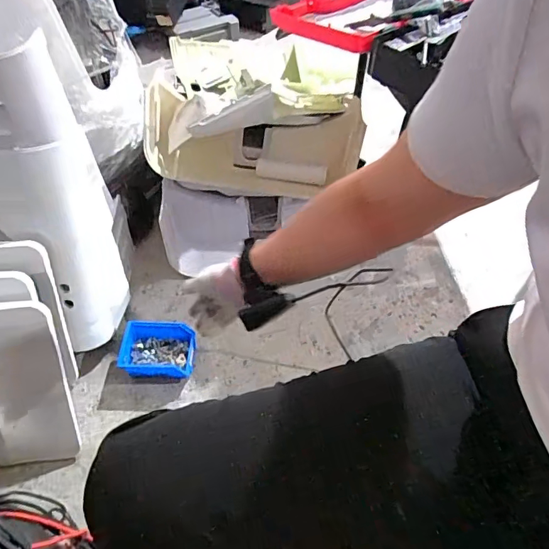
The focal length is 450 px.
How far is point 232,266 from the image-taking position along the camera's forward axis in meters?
0.593

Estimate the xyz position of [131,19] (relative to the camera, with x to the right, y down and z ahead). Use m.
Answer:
(-0.533, -0.949, 1.667)

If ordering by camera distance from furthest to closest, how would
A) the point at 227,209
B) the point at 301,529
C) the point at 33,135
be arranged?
1. the point at 227,209
2. the point at 33,135
3. the point at 301,529

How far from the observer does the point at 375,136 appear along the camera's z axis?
1.435m

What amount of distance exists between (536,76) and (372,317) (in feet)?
2.727

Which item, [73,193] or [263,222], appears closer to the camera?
[73,193]

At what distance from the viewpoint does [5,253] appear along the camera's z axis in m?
0.757

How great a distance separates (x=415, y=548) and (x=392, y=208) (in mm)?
314

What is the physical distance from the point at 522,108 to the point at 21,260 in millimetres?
781

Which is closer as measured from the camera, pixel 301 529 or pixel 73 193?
pixel 301 529

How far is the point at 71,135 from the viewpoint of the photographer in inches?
31.64

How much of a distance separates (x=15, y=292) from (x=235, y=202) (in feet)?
1.806

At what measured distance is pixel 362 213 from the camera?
1.513 ft

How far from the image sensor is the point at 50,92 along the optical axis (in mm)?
745

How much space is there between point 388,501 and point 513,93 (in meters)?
0.349

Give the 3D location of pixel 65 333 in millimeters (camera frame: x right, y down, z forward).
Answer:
(-413, 117, 877)

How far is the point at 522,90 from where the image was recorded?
235 millimetres

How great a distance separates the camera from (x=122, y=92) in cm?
105.4

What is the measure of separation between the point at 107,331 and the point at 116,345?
4.7 cm

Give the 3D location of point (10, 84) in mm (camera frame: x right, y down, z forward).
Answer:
(-413, -297, 695)

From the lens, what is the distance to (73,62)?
2.856ft

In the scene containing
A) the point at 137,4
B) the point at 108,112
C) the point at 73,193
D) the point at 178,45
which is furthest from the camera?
the point at 137,4

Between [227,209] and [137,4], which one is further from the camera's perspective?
[137,4]
